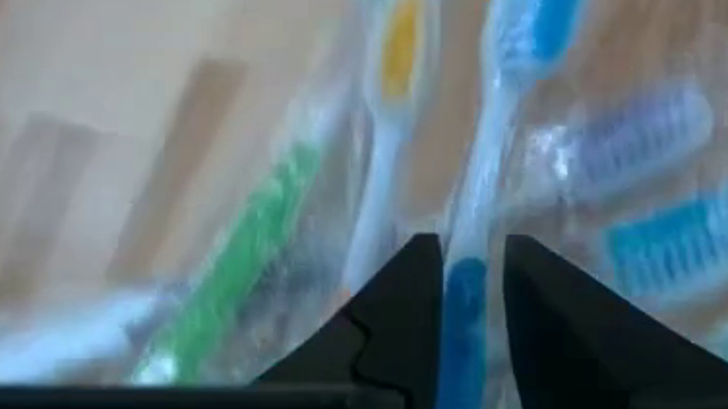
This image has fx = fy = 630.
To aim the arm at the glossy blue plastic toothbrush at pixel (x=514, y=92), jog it 1 cm to the right and 2 cm up.
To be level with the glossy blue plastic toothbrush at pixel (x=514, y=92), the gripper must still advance 4 cm.
